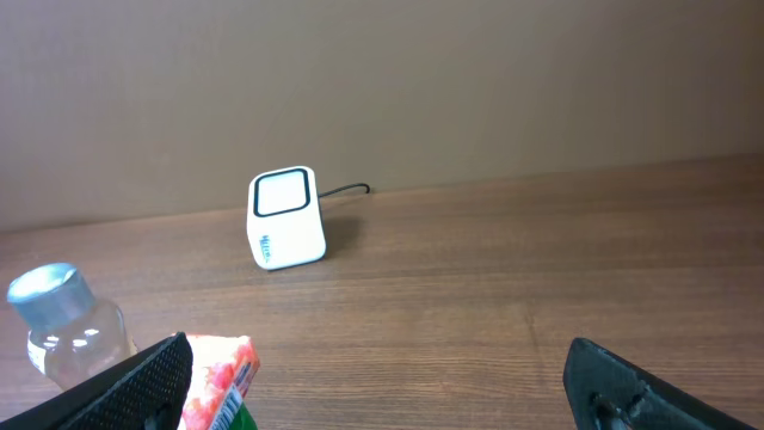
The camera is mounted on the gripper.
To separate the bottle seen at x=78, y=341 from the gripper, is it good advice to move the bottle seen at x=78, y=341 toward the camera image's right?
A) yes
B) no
B)

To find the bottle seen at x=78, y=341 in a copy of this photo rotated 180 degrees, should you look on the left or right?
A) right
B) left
A)

